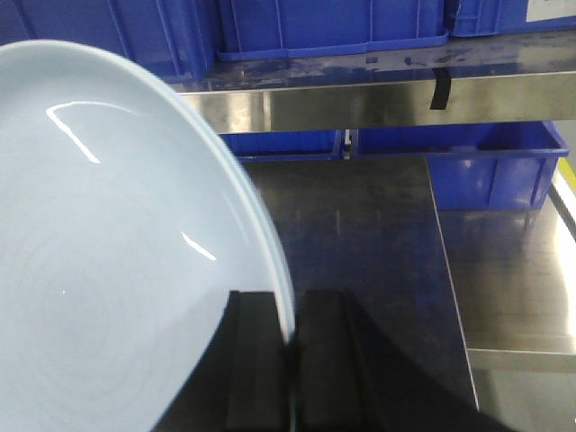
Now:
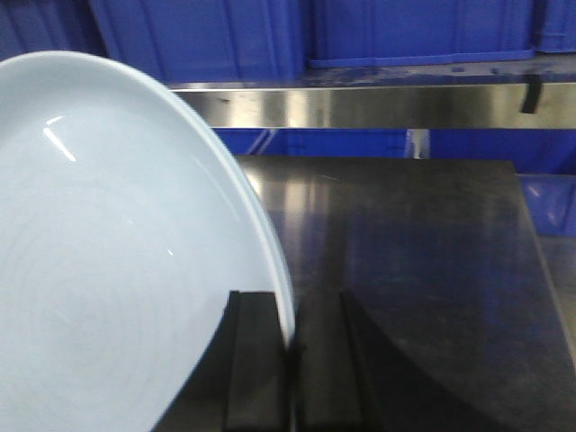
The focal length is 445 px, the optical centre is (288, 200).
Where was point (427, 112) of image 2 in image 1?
[340, 111]
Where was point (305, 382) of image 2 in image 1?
on the gripper
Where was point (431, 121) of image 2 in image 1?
[345, 120]
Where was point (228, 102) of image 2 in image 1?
hidden
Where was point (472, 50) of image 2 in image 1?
[387, 38]
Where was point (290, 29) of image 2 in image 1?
[191, 20]
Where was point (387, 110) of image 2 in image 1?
[299, 110]
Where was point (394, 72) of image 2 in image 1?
[307, 65]
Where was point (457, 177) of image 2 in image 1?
[374, 179]
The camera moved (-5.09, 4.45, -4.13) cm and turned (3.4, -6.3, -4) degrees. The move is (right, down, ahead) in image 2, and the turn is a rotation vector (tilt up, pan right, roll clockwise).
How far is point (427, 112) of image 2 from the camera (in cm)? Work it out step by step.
Same point in image 1: (340, 111)
Lens distortion: small
With the camera's turn undone = (340, 111) rotated by (-3.4, 6.3, 4) degrees = (395, 142)
Shift in x = 395 - 427 = -32 px
Pixels from centre = 395 - 288 = 107 px
Depth = (focal length * move right - pixels from centre * move ahead) / shift = (445 * (-5.09) - 107 * (-4.13)) / (-32) = (-2265.05 - (-441.91)) / (-32) = -1823.14 / (-32) = 57.0 cm
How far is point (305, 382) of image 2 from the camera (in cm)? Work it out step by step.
Same point in image 1: it moves with the camera, so can't triangulate
Depth ~ 8.4 cm
